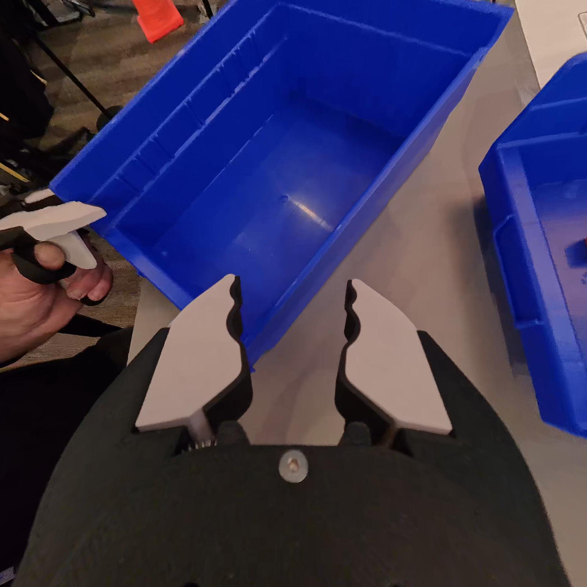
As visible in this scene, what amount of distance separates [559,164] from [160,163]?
346 millimetres

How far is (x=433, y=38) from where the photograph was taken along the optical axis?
18.6 cm

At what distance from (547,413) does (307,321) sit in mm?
173

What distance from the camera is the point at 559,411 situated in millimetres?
145

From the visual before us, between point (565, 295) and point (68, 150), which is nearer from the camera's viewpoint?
point (565, 295)

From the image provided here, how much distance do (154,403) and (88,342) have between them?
152.9cm

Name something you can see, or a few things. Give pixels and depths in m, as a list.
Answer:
- grey table (412, 255): 0.230 m
- empty blue box (286, 197): 0.266 m
- orange cone (158, 19): 1.738 m

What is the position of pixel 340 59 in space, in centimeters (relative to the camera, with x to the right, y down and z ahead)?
(4.5, -22.8, 24.0)

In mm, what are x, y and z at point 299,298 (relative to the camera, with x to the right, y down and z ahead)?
(4, 3, 169)

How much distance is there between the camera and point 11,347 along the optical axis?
271mm

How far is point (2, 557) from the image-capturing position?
207 mm

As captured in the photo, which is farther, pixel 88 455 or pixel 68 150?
pixel 68 150

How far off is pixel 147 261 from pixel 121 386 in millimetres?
161

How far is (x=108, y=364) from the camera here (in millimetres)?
391

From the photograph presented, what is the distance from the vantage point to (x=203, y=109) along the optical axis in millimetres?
238

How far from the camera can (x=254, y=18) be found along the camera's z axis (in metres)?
0.227

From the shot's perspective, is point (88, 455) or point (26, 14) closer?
point (88, 455)

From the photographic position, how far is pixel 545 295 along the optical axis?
156 millimetres
